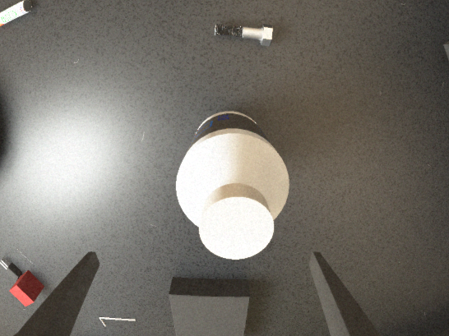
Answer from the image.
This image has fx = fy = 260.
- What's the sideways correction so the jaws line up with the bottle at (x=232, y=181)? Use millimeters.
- Right by 13 millimeters.
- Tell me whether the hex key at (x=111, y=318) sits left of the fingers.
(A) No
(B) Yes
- B
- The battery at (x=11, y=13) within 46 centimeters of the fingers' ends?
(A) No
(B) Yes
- B
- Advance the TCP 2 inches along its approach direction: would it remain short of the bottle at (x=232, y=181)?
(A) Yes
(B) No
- B
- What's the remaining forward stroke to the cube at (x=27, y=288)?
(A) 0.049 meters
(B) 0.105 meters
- B
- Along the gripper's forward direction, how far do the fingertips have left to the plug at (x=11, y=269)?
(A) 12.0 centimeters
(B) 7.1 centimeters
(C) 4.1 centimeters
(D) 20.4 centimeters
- A
